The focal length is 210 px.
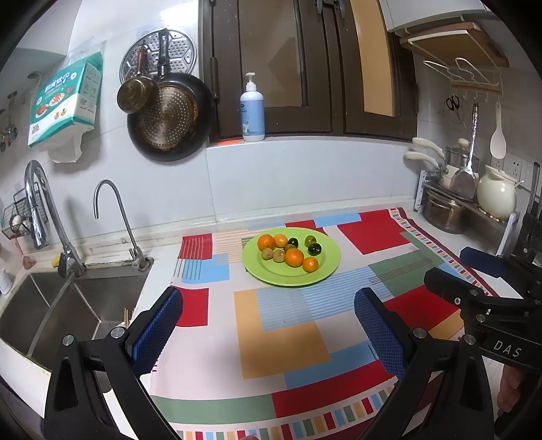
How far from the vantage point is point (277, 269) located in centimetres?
42.9

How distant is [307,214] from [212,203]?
267 millimetres

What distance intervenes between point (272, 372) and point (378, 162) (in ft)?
2.05

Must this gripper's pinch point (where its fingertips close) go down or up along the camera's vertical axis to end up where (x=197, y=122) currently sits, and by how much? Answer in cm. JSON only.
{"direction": "up", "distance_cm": 27.4}

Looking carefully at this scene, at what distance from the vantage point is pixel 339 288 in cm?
37.3

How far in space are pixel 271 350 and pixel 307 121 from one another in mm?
576

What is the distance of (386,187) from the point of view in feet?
2.02

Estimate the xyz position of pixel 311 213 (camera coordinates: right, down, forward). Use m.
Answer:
(0.122, -0.046, 0.590)

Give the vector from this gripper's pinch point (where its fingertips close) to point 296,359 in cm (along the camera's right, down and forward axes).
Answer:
(4.1, 15.0, 12.3)

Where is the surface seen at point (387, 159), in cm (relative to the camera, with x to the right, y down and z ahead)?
(38.1, -22.7, 56.4)

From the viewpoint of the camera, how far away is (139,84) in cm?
28.4

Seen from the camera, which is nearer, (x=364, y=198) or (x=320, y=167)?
(x=320, y=167)

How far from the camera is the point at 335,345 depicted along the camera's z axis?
26.6cm

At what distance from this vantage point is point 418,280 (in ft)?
1.17

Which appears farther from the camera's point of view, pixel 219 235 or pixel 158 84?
pixel 219 235

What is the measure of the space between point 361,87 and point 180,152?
0.58 m

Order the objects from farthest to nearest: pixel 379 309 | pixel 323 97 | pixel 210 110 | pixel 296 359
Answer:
pixel 323 97 → pixel 210 110 → pixel 296 359 → pixel 379 309

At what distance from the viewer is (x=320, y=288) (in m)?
0.38

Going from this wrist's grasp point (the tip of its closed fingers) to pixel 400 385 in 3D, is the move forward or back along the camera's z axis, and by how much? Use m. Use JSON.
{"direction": "back", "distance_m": 0.090}

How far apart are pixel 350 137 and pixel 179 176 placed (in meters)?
0.51

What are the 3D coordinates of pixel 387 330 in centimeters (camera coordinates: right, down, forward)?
(5.0, 4.3, 7.0)

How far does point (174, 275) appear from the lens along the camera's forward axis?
409 millimetres

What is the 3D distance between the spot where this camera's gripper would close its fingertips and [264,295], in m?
0.26

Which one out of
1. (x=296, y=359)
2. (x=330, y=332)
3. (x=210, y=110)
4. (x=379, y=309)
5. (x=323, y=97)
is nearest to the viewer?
(x=379, y=309)

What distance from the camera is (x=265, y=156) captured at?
0.51 m

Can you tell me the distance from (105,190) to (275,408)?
64.0 centimetres
